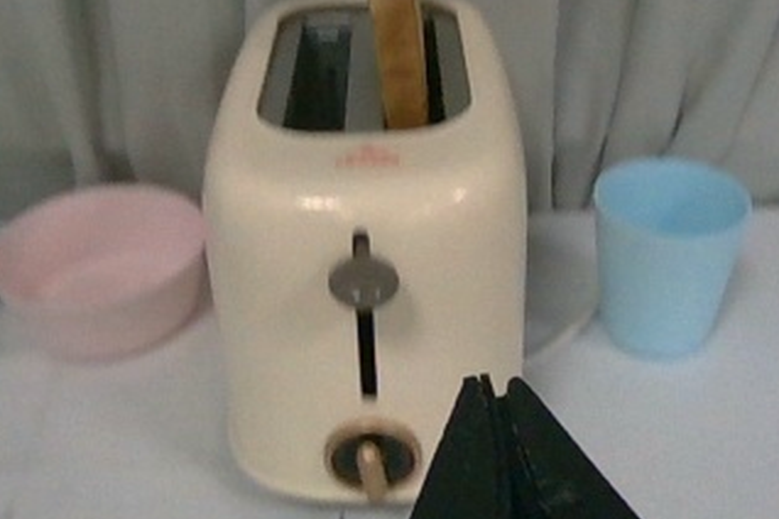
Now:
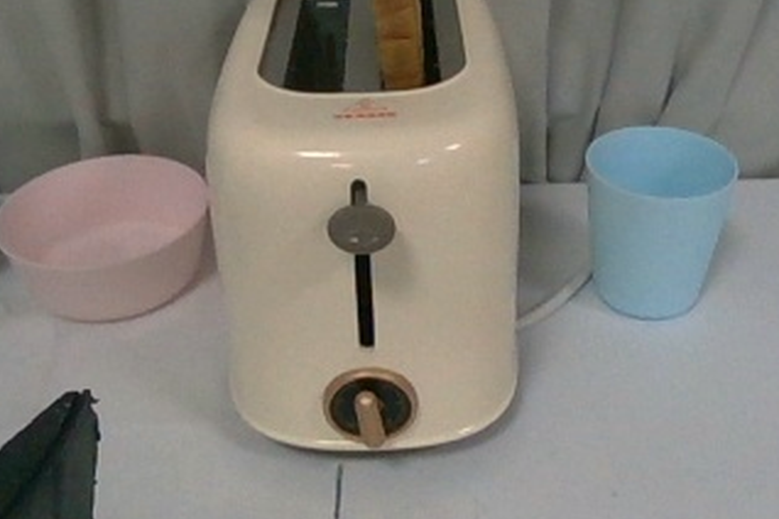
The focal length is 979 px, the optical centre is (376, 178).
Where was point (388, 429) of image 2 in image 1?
[390, 481]
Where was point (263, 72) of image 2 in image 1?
[262, 110]
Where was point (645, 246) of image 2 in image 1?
[655, 284]
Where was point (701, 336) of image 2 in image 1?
[713, 375]
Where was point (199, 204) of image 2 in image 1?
[196, 239]
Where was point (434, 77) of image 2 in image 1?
[438, 114]
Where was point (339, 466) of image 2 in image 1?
[340, 518]
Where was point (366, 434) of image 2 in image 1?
[368, 486]
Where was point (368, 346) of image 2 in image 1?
[370, 397]
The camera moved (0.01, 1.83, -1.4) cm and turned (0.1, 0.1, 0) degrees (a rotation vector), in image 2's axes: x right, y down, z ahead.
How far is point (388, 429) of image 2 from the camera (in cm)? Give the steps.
Match in image 1: (390, 481)
Lens distortion: small
With the camera's turn undone = (390, 481) rotated by (-0.1, -0.1, 0) degrees = (388, 483)
Parallax in y = 483 − 429 = 54 px
Pixels from centre = 483 − 178 = 305 px
Depth = (focal length × move down − pixels from centre × move ahead) ÷ parallax = (979 × 1.83 − 305 × (-1.4)) ÷ 54 = (1791.57 − (-427)) ÷ 54 = 2218.57 ÷ 54 = 41.1 cm
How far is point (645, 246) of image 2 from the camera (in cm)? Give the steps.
Match in image 1: (655, 284)
Lens distortion: small
With the camera's turn undone = (655, 284) rotated by (-0.1, -0.1, 0) degrees = (653, 286)
Parallax in y = 286 − 246 = 40 px
Pixels from centre = 286 − 178 = 108 px
Depth = (focal length × move down − pixels from centre × move ahead) ÷ parallax = (979 × 1.83 − 108 × (-1.4)) ÷ 40 = (1791.57 − (-151.2)) ÷ 40 = 1942.77 ÷ 40 = 48.6 cm
